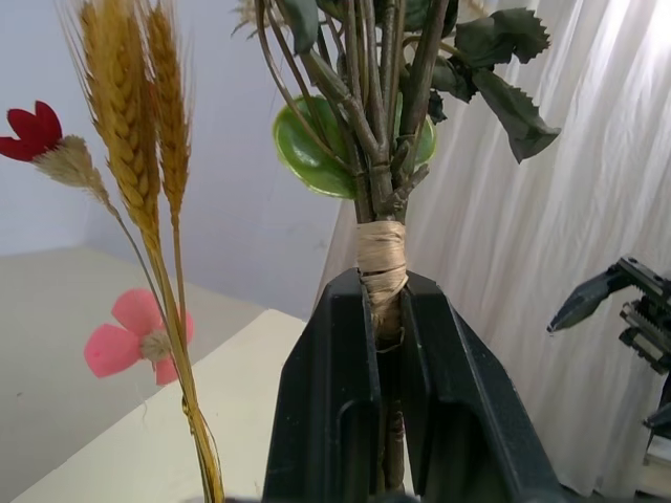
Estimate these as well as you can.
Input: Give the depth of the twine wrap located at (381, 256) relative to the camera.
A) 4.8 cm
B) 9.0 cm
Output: B
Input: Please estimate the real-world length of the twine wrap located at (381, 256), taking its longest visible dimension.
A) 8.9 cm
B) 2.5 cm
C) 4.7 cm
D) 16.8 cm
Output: B
